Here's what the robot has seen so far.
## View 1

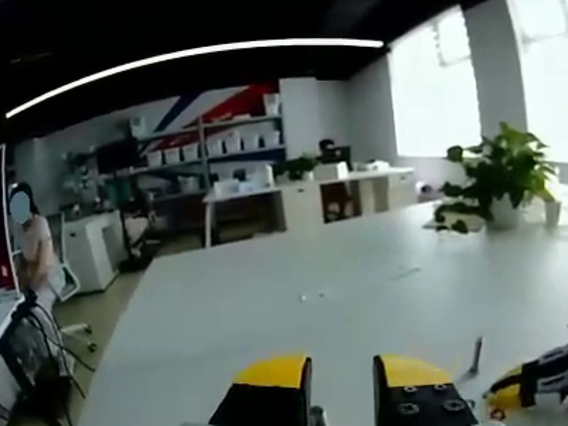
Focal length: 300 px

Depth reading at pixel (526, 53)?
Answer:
5.5 feet.
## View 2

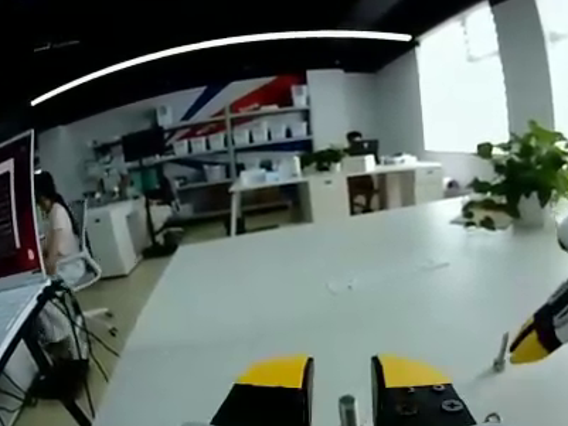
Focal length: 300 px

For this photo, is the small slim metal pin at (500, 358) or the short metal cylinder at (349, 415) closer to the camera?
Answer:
The short metal cylinder.
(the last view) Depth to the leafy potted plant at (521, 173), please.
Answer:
2.2 feet.
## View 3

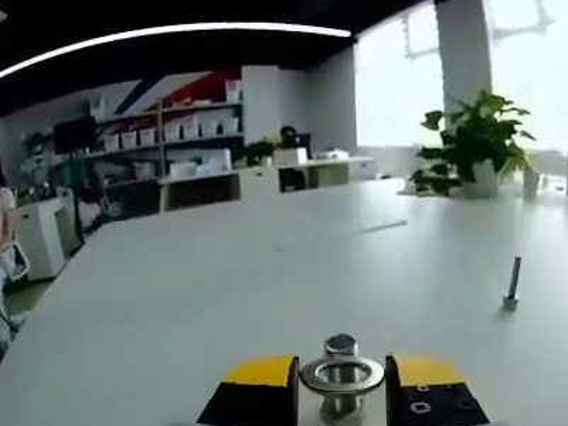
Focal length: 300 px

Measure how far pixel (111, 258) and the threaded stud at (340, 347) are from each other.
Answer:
1.8 feet.
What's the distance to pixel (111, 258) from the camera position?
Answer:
1.8 feet.
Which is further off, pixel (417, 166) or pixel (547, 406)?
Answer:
Pixel (417, 166).
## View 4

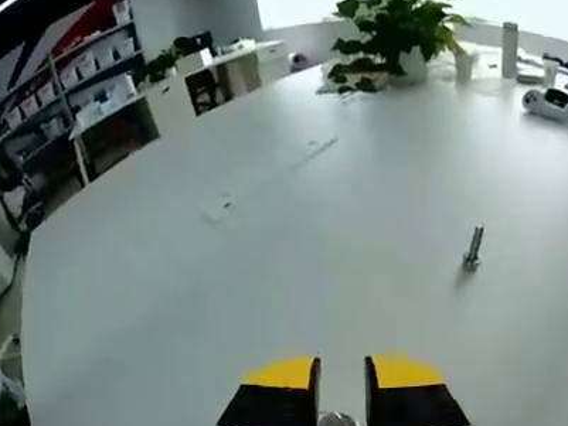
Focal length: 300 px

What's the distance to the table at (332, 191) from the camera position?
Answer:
1.4 feet.
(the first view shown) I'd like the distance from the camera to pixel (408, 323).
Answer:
1.5 feet.
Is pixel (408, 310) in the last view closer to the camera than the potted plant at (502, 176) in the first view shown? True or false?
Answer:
True.
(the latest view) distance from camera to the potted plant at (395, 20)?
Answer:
2.1 feet.
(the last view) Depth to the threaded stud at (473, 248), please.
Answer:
0.8 feet.
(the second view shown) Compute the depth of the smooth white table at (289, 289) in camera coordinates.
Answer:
2.1 feet.
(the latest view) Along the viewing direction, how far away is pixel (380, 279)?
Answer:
0.9 feet.
